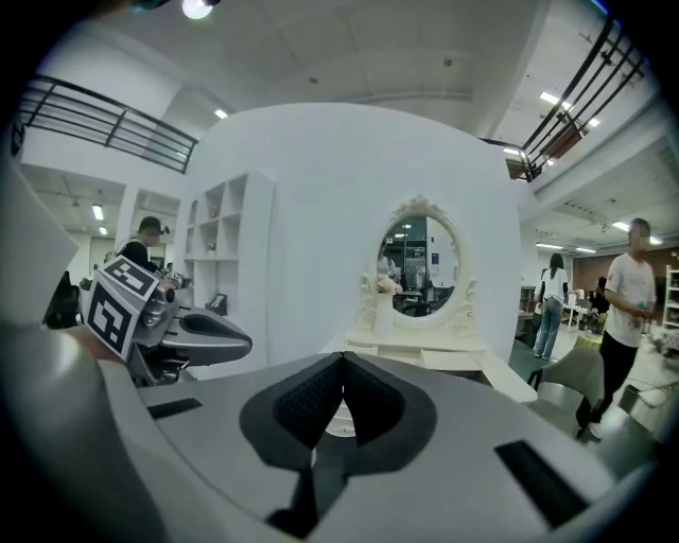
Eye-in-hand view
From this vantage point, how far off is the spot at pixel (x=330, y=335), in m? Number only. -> 0.955
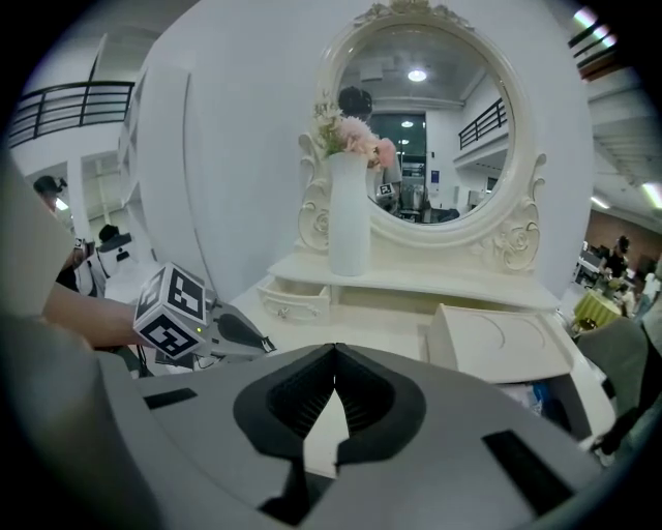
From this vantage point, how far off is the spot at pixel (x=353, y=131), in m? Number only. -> 0.212
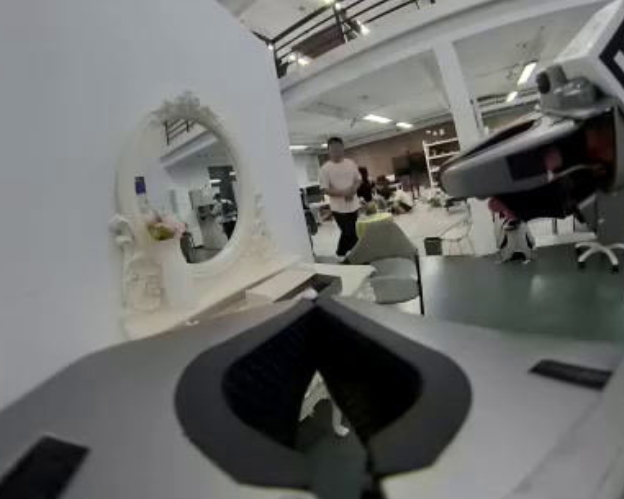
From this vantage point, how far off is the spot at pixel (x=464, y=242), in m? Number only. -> 2.785
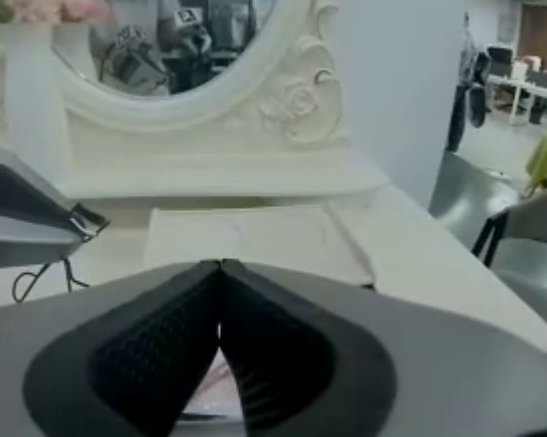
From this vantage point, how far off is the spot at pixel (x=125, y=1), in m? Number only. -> 0.348
